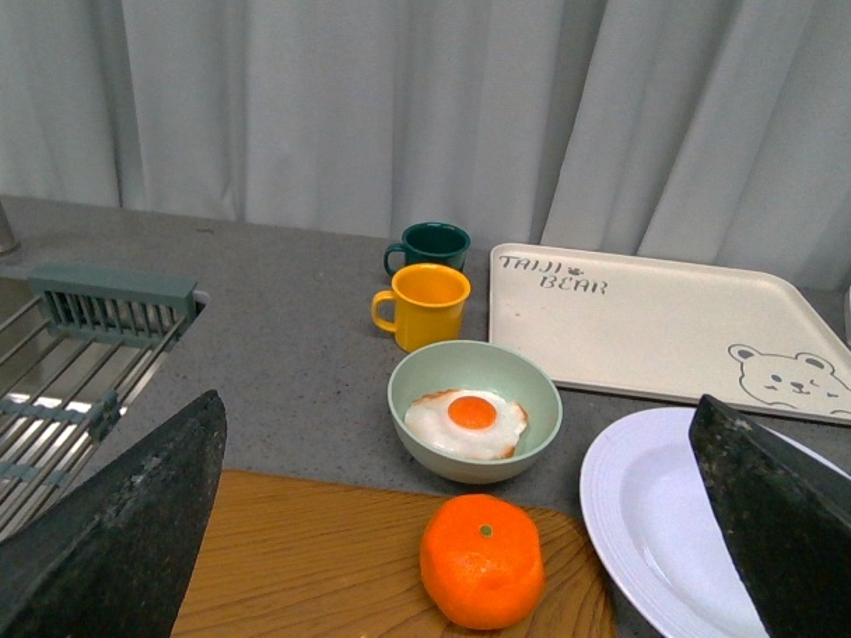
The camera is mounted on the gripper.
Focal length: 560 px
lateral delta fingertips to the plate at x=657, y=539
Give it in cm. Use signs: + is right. +17.1
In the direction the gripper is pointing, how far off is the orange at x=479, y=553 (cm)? 12.2
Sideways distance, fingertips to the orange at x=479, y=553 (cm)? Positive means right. +3.3
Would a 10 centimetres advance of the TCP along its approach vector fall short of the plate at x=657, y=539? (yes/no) Yes.
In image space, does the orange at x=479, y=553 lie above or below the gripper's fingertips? Below.
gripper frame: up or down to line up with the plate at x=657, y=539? down
